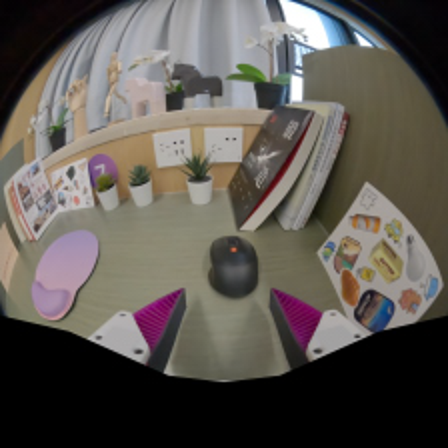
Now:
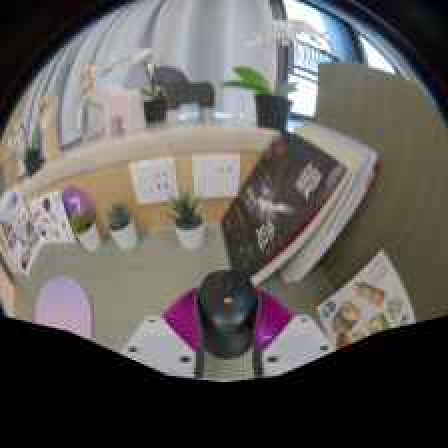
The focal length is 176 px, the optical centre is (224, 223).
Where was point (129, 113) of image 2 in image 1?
[153, 97]
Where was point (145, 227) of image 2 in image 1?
[160, 191]
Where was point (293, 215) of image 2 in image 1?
[280, 154]
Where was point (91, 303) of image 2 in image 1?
[100, 246]
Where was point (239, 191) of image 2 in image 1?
[242, 157]
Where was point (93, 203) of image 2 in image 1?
[116, 168]
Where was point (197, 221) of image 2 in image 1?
[206, 177]
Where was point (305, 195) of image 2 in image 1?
[288, 138]
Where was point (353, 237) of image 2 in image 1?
[341, 182]
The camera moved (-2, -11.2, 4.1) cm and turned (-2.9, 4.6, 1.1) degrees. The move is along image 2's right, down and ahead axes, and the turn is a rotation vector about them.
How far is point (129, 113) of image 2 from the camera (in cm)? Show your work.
Same point in image 1: (153, 97)
Lens distortion: too large to triangulate
Depth by eye ≈ 26.1 cm
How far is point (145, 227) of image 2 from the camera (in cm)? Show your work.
Same point in image 1: (160, 191)
Lens distortion: too large to triangulate
Depth by eye ≈ 38.2 cm
